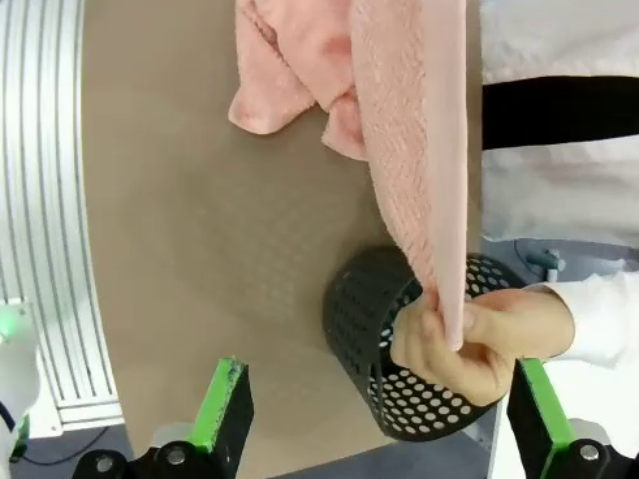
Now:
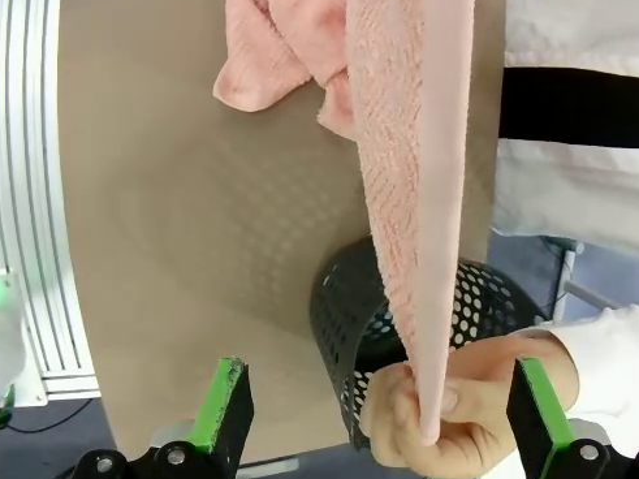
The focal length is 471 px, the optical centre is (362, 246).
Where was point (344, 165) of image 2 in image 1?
[347, 182]
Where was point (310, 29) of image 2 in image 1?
[314, 57]
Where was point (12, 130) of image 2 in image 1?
[27, 161]
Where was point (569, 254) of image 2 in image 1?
[551, 272]
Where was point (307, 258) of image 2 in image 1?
[318, 270]
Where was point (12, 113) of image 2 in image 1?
[26, 145]
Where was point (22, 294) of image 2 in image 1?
[37, 323]
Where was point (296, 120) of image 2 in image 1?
[302, 143]
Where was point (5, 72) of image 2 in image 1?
[19, 105]
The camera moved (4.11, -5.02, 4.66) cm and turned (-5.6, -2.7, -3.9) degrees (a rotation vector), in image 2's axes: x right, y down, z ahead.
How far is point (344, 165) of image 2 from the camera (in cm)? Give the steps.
In image 1: (347, 182)
Lens distortion: small
With the camera's turn undone = (347, 182) rotated by (5.6, 2.7, 3.9) degrees = (375, 134)
Parallax in x = 375 - 344 = 31 px
Pixels from centre = 375 - 362 = 13 px
Depth = (focal length × move right - pixels from centre × move ahead) / parallax = (471 × 4.11 - 13 × 4.66) / 31 = (1935.81 - 60.58) / 31 = 1875.23 / 31 = 60.5 cm
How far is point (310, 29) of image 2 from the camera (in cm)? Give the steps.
In image 1: (314, 57)
Lens distortion: too large to triangulate
Estimated depth ≈ 47.3 cm
